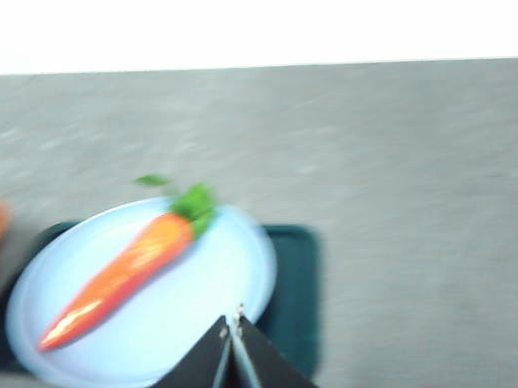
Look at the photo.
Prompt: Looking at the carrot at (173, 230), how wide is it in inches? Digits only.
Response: 1.2

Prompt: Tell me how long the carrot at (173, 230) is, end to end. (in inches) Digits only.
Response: 7.0

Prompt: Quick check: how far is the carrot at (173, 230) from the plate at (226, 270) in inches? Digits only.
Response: 2.2

